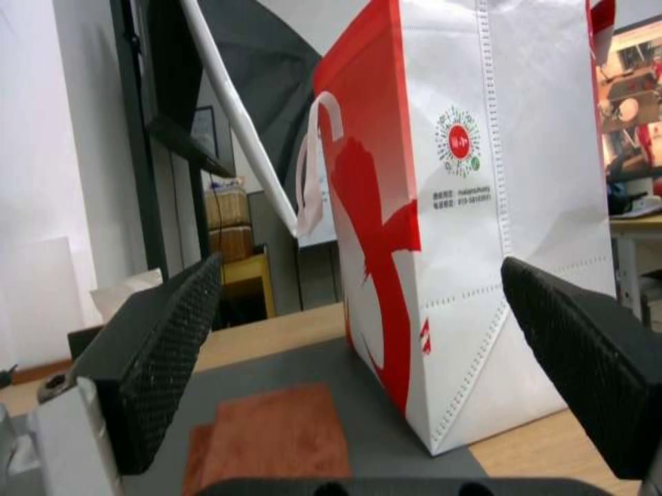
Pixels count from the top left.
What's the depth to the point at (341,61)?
roughly 0.341 meters
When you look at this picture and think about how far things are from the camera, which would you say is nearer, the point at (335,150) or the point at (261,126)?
the point at (335,150)
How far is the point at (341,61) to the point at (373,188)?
roughly 0.108 meters
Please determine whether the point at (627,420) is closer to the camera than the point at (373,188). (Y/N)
Y
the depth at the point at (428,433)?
roughly 0.278 meters
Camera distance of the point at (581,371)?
roughly 0.088 meters
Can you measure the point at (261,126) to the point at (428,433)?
roughly 0.863 meters
